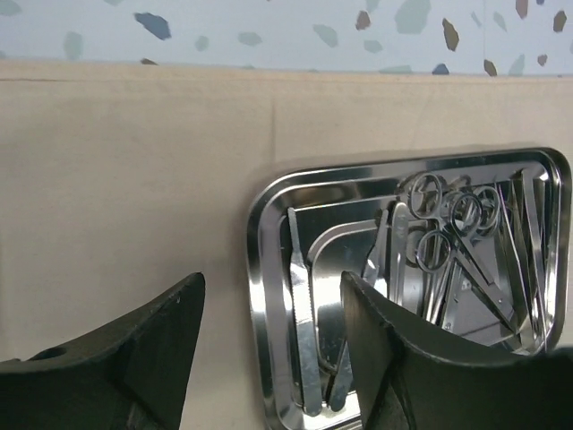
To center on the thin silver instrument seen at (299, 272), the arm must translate right.
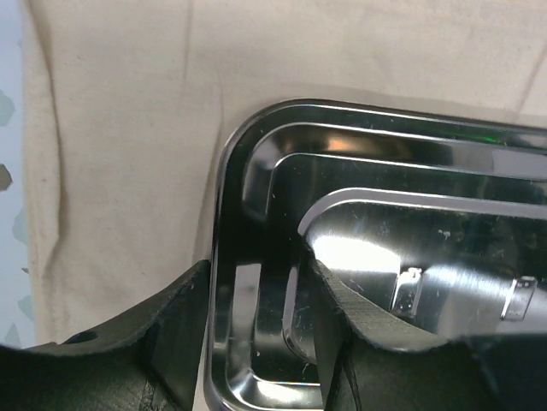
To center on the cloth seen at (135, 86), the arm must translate left.
